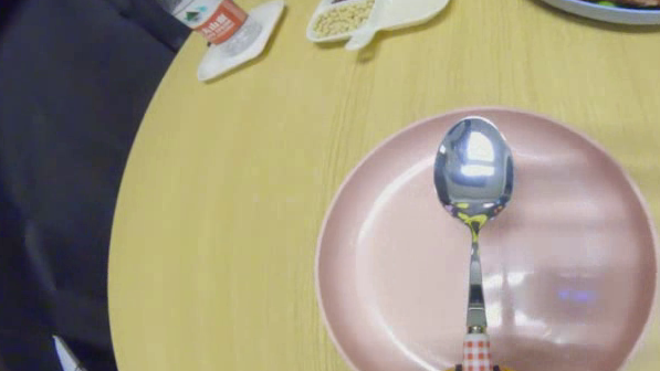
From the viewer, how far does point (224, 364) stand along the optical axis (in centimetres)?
27.7

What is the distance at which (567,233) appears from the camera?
0.166 meters

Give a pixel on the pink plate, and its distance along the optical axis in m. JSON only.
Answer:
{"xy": [393, 255], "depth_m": 0.218}

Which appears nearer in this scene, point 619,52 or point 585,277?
point 585,277

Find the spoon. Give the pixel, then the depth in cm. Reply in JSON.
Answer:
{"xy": [474, 178], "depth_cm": 16.1}

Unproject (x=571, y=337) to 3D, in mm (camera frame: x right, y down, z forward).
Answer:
(123, 97, 144)

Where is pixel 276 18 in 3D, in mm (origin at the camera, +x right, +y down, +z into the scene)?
(-95, -241, 413)

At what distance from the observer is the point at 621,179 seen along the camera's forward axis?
0.143m

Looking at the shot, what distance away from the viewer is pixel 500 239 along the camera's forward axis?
189mm

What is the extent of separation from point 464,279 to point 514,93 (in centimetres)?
15.7

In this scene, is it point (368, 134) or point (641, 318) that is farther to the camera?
point (368, 134)

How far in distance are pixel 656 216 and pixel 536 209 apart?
7.9 cm

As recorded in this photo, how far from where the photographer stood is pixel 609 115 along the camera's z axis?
0.598 feet

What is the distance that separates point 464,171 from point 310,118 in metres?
0.184

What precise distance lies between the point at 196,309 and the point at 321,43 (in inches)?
12.77

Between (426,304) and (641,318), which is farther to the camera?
(426,304)

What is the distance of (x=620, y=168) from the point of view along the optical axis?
0.469 feet

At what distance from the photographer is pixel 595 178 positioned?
159 millimetres

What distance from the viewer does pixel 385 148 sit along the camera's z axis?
0.224 metres
